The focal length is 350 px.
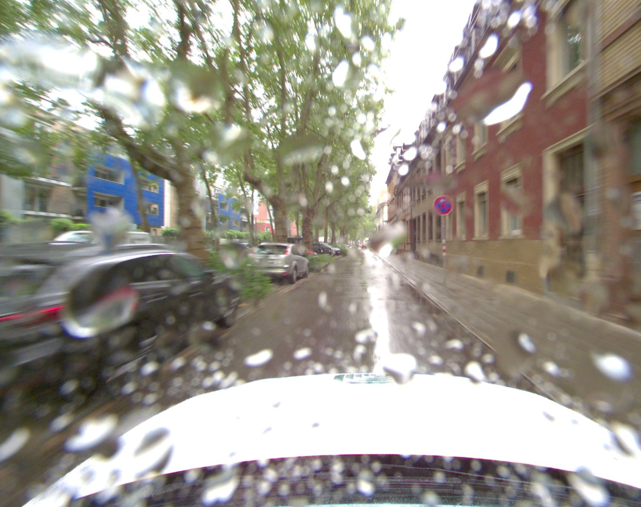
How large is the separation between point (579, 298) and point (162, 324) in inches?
284

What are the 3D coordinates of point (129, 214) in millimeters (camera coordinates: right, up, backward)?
(-20801, 4341, -41509)

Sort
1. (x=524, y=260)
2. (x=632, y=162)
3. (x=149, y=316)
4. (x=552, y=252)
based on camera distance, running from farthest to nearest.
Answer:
(x=524, y=260), (x=552, y=252), (x=632, y=162), (x=149, y=316)

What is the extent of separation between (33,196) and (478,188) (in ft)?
118

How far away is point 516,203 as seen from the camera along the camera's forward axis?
9986 mm

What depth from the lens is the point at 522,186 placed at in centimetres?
891

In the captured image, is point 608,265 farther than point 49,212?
No

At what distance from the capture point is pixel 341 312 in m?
7.46

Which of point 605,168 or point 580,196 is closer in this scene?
point 605,168

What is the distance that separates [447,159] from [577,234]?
11.6 m

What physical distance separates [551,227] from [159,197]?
156 feet

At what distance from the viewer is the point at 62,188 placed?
34.9 m

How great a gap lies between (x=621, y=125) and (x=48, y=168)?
17.4 meters

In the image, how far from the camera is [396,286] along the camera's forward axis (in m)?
11.6

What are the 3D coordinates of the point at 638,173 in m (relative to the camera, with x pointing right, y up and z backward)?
(5.13, 1.26, -5.07)

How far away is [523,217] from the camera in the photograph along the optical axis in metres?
8.90

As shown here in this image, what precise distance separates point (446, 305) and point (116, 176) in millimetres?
42028

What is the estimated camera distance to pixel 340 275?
1632cm

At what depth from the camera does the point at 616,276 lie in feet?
17.9

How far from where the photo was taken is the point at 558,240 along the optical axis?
7558mm

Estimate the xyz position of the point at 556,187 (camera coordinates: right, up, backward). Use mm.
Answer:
(5493, 1495, -7516)

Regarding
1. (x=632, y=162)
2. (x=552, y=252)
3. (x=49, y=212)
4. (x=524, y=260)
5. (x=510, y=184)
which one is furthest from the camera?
(x=49, y=212)

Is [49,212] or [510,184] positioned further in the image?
[49,212]
